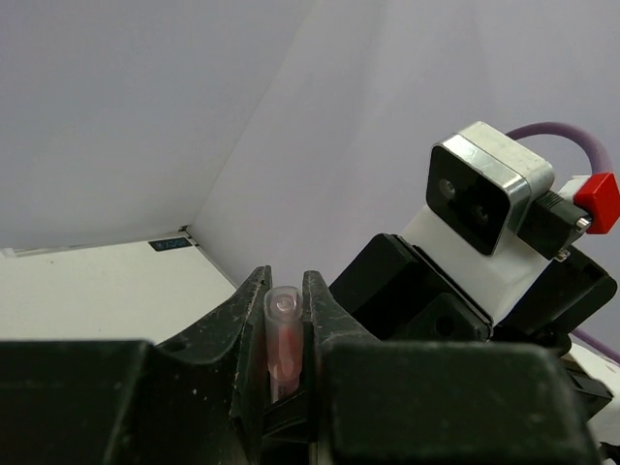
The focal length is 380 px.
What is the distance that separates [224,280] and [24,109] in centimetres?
45.4

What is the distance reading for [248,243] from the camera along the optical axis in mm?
928

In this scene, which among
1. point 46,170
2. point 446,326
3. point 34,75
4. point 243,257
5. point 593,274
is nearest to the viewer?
point 446,326

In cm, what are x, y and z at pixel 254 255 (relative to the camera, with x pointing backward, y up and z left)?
(-92.3, -4.6, 11.7)

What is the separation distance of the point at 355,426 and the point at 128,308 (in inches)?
25.81

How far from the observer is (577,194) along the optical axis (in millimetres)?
136

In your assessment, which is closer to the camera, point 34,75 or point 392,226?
point 34,75

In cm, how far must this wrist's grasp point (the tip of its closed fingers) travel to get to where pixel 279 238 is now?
73.5

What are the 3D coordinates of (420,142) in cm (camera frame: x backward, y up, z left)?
(-70.2, 17.3, -21.9)

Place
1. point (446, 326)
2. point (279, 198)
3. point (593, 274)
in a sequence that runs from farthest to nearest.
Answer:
1. point (279, 198)
2. point (593, 274)
3. point (446, 326)

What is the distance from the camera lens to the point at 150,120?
2.145 feet

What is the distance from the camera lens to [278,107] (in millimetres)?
844

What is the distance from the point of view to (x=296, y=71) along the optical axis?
81.0 centimetres

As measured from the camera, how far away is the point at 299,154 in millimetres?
830

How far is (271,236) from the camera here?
89.1cm

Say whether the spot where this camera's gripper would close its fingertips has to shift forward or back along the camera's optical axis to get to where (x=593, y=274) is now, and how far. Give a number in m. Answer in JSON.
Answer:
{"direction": "forward", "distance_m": 0.044}

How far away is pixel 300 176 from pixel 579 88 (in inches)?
19.98

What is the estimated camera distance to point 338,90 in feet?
2.522

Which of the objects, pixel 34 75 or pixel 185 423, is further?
pixel 34 75

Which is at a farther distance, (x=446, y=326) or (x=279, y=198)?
(x=279, y=198)

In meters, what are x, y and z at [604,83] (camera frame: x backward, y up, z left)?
(-0.542, 0.220, -0.436)

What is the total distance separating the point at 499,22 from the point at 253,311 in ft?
2.291

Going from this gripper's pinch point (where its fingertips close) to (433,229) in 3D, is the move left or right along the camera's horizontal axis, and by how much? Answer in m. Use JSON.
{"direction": "right", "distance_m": 0.067}

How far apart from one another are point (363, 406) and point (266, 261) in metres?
0.882

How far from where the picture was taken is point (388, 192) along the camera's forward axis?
0.745m

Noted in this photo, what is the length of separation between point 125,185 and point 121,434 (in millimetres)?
762

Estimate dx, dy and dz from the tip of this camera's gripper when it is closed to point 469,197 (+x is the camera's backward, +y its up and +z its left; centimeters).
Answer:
(-1.0, 3.3, -7.6)
